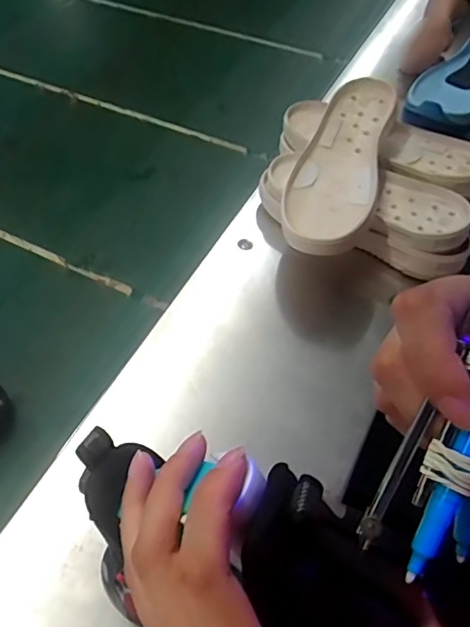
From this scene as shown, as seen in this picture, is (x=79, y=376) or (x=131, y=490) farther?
(x=79, y=376)

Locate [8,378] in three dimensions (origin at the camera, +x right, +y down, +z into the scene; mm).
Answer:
(-237, 68, 519)

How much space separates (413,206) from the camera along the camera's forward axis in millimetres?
597

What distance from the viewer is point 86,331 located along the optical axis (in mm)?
568

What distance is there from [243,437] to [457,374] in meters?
0.32

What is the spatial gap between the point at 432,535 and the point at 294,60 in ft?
3.04

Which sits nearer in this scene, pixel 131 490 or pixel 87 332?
pixel 131 490

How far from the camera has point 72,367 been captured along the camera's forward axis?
1.781 feet

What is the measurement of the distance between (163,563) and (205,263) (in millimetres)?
478

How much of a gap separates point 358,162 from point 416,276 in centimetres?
14.1

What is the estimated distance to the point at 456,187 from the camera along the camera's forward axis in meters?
0.60

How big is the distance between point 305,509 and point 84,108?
790mm

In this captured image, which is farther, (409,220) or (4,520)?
(409,220)

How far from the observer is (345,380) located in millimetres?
514

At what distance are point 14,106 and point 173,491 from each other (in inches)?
30.72

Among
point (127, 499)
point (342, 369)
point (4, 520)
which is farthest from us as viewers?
point (342, 369)

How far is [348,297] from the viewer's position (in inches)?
26.21

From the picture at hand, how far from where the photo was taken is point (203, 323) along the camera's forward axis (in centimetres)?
55.0

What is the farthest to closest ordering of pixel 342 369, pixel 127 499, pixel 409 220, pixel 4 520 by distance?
pixel 409 220
pixel 342 369
pixel 4 520
pixel 127 499

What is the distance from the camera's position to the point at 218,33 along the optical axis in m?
0.97

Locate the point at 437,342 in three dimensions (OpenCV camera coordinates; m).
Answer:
(0.065, 0.010, 0.176)

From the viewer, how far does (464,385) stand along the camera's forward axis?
17.2 centimetres

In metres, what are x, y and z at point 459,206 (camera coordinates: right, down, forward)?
(0.234, -0.111, 0.583)
